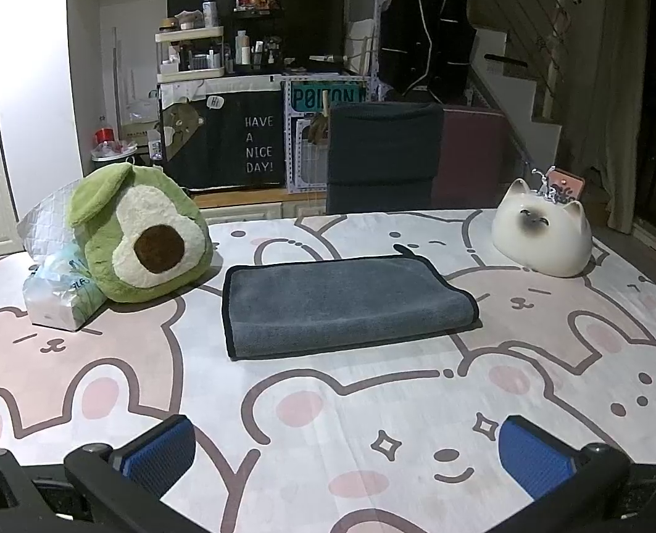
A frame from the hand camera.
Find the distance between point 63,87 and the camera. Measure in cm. 175.0 cm.
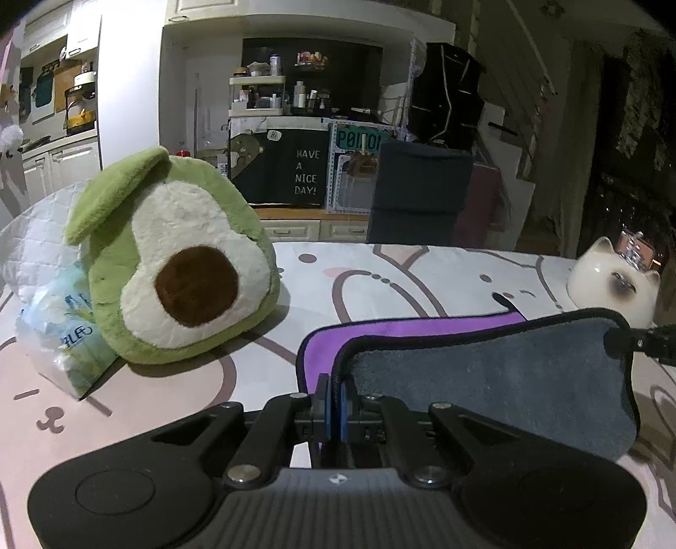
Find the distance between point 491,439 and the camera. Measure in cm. 7.5 cm.
